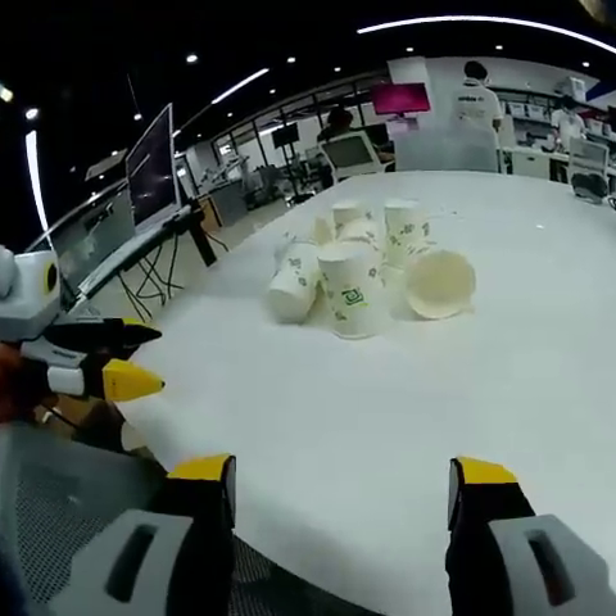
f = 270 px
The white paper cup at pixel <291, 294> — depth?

28 cm

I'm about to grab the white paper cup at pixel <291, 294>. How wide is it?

5 cm

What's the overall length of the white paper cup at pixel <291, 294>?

10 cm

